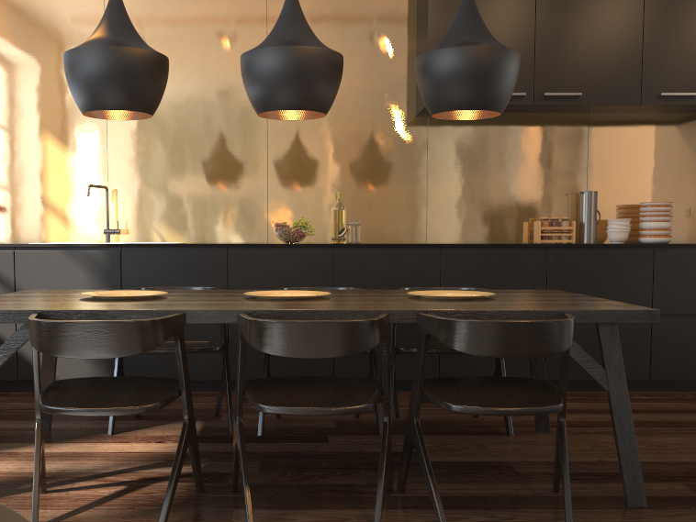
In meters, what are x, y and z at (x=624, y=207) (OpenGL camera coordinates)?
(1.86, 0.35, -5.61)

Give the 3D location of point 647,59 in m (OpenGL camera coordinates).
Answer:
(1.81, 1.22, -5.10)

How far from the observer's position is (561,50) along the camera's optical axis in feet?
16.6

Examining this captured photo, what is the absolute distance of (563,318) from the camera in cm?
277

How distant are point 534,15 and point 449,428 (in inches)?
104

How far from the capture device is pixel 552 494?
2924mm

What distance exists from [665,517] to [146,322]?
180cm

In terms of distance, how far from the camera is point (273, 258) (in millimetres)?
4777

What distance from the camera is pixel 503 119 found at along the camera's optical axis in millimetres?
5542

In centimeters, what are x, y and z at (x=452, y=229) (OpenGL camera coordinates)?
(70, 21, -554)

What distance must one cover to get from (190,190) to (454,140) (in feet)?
5.89

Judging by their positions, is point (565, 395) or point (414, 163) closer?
point (565, 395)

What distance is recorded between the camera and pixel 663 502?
2.86 m

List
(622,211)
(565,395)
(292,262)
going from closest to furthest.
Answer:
(565,395), (292,262), (622,211)

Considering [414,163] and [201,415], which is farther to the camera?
[414,163]

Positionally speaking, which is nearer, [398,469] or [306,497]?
[306,497]

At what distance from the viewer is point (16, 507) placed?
267 cm

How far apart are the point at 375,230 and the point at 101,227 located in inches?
72.6

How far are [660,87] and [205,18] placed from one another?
2908mm

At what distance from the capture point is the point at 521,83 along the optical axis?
5.06 m

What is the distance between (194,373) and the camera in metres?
4.76

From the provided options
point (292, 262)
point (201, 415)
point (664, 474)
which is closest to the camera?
point (664, 474)

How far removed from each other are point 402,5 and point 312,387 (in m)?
3.46
